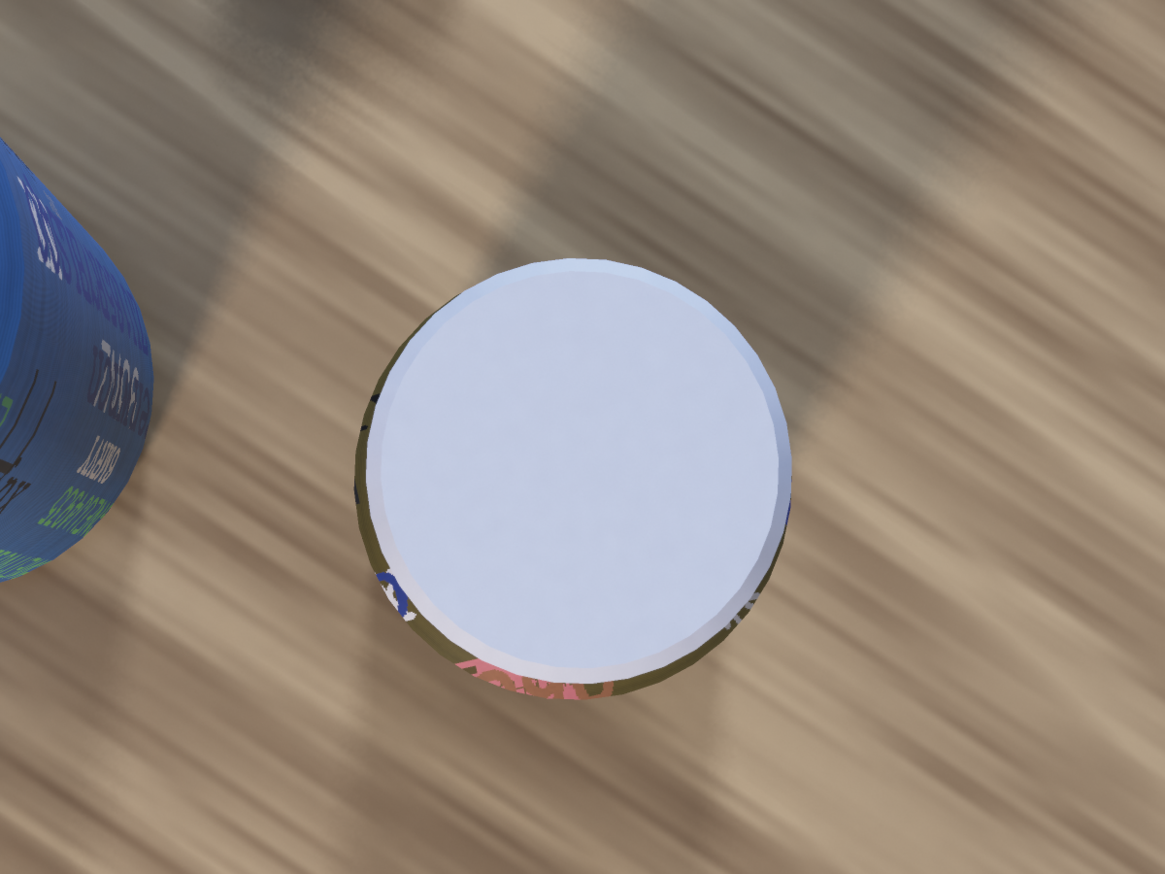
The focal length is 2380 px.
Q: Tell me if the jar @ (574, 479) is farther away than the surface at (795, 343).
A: no
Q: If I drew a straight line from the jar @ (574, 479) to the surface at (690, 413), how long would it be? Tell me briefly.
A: It comes to 17 millimeters.
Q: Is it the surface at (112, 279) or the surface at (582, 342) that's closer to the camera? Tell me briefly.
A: Should be the surface at (582, 342).
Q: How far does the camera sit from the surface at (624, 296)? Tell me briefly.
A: Its depth is about 310 millimeters.
